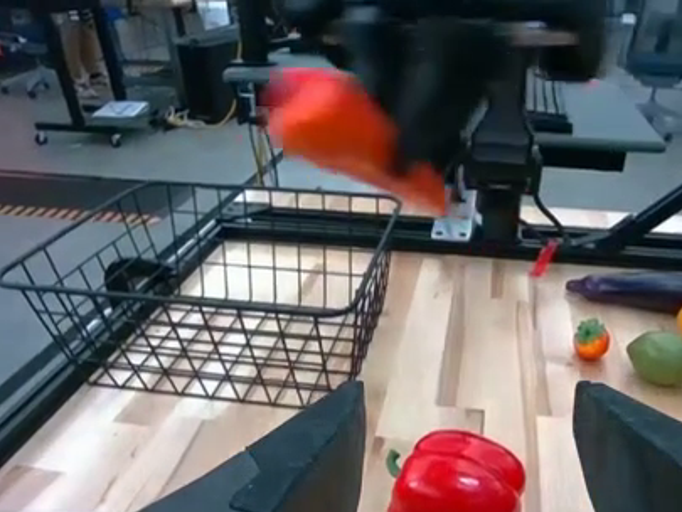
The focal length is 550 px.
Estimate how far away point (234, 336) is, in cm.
55.8
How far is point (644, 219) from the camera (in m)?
0.656
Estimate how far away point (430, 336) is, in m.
0.563
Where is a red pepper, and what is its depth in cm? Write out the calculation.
Position in the image: (453, 511)
Edges: (393, 497), (519, 497)
Span in pixels = 519 - 393 = 126 px
Actual span: about 7.6 cm
Depth = focal length * actual span / span in pixels = 550 * 7.6 / 126 = 33.2 cm
